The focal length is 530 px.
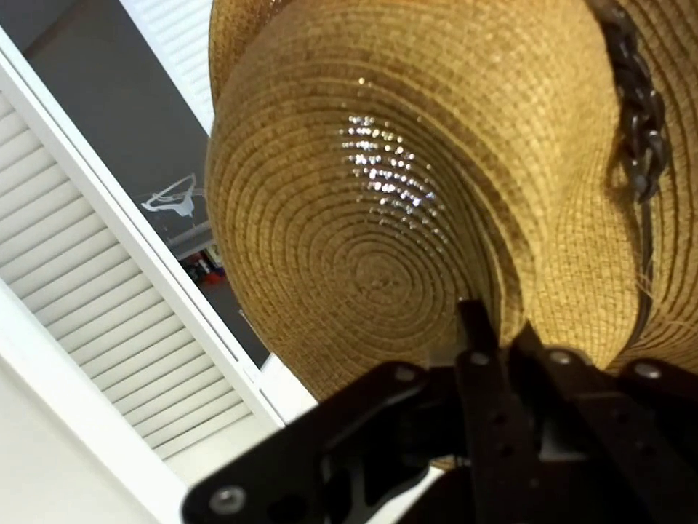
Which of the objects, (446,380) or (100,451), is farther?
(100,451)

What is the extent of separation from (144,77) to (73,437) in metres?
1.449

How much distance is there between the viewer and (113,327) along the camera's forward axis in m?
1.067

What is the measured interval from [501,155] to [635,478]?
0.078m

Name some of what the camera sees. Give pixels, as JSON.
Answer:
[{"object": "tan straw hat", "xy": [364, 196]}]

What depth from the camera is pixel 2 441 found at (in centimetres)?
90.9

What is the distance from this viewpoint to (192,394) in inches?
44.29

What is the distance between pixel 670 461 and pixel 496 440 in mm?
27

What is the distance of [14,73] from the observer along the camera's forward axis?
898 millimetres

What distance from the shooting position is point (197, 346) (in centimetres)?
108.9

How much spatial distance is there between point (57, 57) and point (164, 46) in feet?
1.772

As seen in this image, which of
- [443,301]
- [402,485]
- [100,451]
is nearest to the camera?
[402,485]

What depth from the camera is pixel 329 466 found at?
0.308ft

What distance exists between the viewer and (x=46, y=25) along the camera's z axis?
190.4 cm

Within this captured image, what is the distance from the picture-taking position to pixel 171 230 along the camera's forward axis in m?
2.211

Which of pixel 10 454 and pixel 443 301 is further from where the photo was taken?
pixel 10 454

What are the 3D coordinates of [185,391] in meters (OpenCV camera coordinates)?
(-0.331, 0.265, 1.122)

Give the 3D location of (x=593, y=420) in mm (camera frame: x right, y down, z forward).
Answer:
(44, 28, 92)
